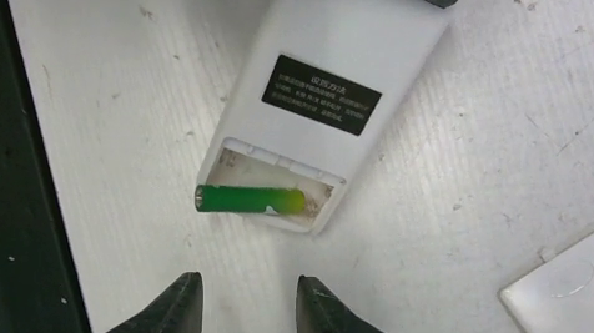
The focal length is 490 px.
How far off is the thin green cylindrical battery from the hand's fingertips, in m? Number only.

0.046

lateral delta fingertips to the small white battery cover seen at (588, 307)
(in m) Number only. Use signs: + is right.

0.129

What's the forward offset of the small white battery cover seen at (588, 307) from the fingertips along the tool axis, in m? Number only.

0.014

